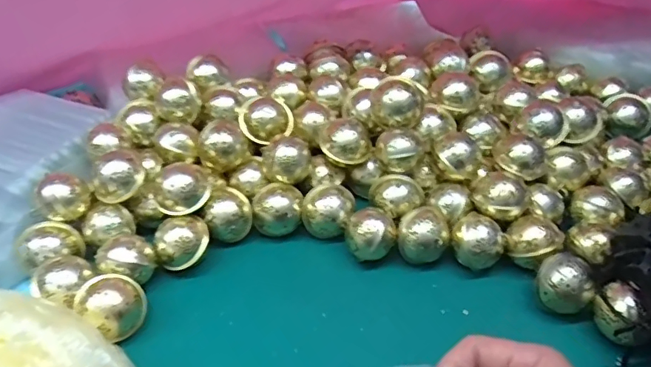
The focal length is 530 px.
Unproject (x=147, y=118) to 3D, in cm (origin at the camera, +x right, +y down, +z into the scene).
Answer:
(-23.4, -8.5, 69.5)

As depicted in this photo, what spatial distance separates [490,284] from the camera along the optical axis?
1.877 feet

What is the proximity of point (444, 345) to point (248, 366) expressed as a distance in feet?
0.624

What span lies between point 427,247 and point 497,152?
0.156 meters

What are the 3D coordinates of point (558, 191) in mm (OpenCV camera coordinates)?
(281, 9, 636)

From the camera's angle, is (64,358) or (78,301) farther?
(78,301)

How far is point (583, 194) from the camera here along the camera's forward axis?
0.619 meters

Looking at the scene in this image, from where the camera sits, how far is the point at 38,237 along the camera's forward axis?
567 millimetres

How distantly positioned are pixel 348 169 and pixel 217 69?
0.804 ft

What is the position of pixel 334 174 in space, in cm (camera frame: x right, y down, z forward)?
(1.2, -1.2, 66.0)

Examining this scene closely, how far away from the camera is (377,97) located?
25.93 inches

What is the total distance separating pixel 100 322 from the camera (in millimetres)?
494

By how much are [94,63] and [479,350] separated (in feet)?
2.806

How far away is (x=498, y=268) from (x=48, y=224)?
0.494 meters

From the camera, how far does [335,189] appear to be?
2.034ft

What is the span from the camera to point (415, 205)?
0.618 meters

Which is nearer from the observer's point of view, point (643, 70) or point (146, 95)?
point (146, 95)

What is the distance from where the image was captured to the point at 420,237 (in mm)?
566

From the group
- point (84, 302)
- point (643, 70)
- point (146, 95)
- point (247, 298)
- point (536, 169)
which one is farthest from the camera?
point (643, 70)

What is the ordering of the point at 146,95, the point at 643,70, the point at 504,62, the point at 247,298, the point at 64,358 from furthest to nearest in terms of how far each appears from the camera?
the point at 643,70 > the point at 504,62 > the point at 146,95 > the point at 247,298 > the point at 64,358

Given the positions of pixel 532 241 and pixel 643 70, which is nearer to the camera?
pixel 532 241

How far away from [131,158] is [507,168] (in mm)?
434

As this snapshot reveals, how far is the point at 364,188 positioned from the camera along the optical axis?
0.663 meters
